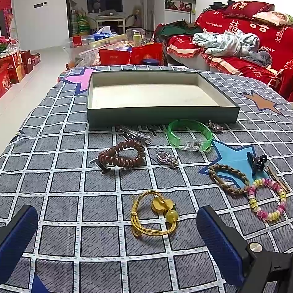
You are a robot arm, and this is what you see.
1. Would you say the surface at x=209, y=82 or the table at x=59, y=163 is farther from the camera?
surface at x=209, y=82
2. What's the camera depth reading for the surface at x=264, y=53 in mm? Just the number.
1403
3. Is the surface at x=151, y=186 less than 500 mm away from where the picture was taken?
yes
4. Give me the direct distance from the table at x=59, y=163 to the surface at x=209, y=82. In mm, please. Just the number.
393
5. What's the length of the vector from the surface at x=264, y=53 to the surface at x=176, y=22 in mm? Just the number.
1832
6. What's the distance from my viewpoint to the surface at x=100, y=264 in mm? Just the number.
142
